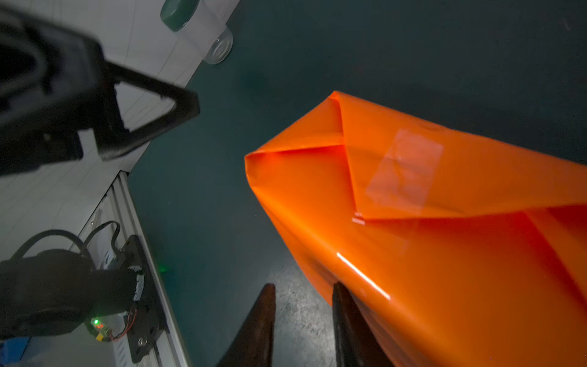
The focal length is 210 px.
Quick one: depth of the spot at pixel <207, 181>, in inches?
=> ~14 inches.
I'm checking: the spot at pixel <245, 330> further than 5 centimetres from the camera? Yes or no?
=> Yes.
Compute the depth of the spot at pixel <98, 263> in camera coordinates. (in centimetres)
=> ~45 centimetres.
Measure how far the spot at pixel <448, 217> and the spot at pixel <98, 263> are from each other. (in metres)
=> ~0.65 metres.
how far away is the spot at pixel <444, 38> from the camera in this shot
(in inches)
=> ~9 inches.
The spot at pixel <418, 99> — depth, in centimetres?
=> ~22 centimetres.
